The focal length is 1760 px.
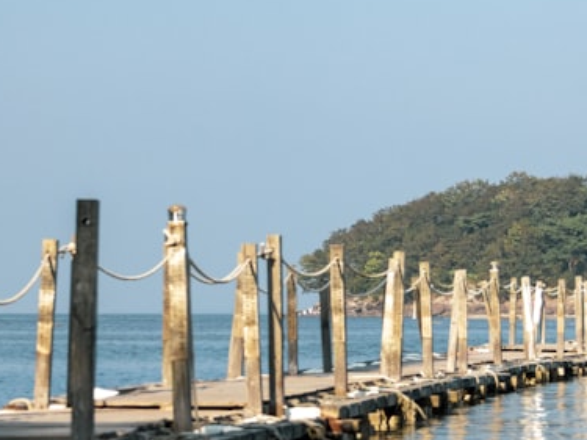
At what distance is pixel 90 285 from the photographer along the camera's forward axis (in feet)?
53.5

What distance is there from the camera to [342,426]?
23.1 meters

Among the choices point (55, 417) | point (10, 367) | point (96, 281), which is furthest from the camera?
point (10, 367)

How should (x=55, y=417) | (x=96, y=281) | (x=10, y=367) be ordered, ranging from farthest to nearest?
(x=10, y=367)
(x=55, y=417)
(x=96, y=281)

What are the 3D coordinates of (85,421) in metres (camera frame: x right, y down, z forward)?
(-1.84, 1.79, 15.61)

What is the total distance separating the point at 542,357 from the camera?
45.2m

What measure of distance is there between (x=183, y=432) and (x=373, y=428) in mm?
9625

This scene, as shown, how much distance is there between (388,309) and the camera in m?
29.5

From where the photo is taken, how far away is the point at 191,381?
1794 cm

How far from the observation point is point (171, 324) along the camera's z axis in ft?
58.4

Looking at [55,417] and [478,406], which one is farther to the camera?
[478,406]

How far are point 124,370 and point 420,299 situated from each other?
102 ft

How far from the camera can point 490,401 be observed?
34837 mm

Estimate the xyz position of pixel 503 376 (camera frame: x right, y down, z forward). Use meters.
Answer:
(4.42, 3.30, 36.86)

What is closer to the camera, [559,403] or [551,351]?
[559,403]

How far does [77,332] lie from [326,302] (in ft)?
63.2

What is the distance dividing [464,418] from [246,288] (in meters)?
8.90

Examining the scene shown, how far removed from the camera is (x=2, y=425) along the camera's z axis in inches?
724

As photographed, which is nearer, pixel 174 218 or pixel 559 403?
pixel 174 218

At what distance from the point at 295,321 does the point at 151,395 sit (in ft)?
28.7

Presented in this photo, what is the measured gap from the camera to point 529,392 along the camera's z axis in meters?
38.6

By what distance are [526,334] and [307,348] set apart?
34.9 meters

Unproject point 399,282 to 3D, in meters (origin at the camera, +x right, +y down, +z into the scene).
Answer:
(1.79, 1.05, 29.60)
